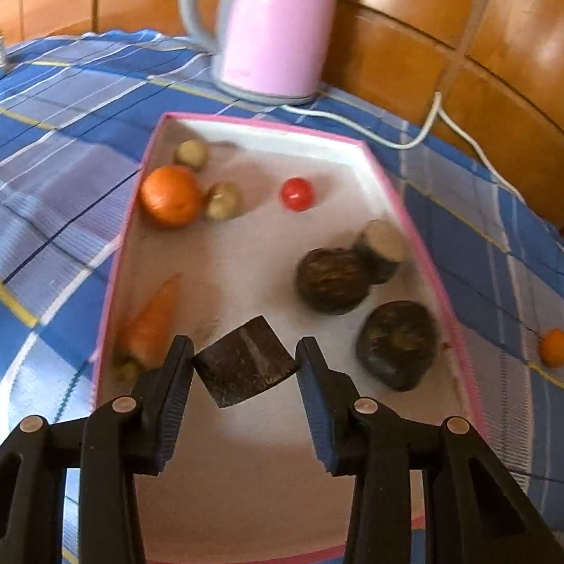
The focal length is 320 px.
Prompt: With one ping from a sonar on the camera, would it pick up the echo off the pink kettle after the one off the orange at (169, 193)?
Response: yes

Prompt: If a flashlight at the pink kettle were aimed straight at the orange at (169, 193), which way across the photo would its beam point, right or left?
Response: left

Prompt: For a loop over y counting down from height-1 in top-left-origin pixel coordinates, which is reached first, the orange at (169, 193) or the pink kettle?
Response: the orange

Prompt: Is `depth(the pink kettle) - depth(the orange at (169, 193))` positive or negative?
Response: positive

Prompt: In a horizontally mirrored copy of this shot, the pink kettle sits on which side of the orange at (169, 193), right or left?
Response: left

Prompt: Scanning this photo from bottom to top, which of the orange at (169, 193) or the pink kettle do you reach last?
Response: the pink kettle

